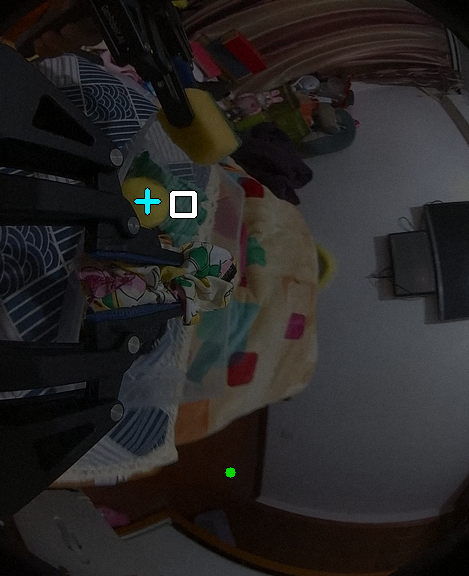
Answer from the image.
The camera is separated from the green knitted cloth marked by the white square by twenty-one centimetres.
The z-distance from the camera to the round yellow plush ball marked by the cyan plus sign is fifteen centimetres.
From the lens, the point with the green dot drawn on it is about one hundred twenty-two centimetres away.
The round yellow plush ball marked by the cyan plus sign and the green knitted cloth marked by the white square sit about six centimetres from each other.
